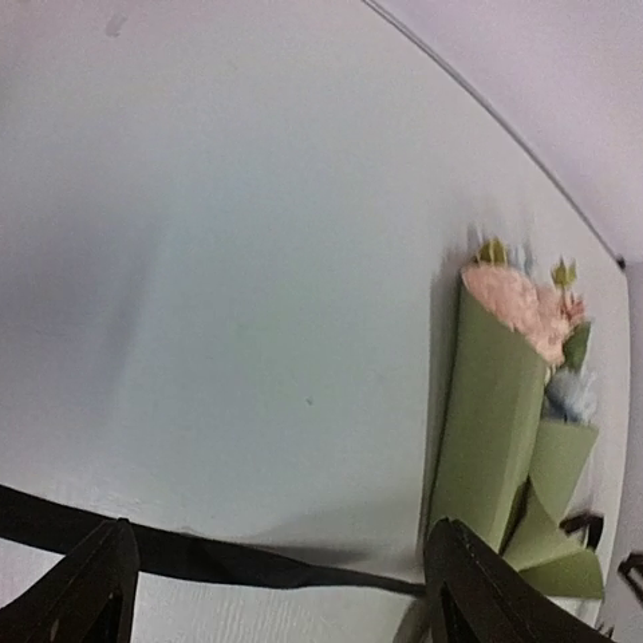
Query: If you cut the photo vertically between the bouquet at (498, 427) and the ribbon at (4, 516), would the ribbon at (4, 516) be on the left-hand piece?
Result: yes
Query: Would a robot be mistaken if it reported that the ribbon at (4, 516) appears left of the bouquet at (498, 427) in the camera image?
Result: no
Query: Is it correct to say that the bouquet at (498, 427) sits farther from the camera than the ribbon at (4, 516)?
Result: yes
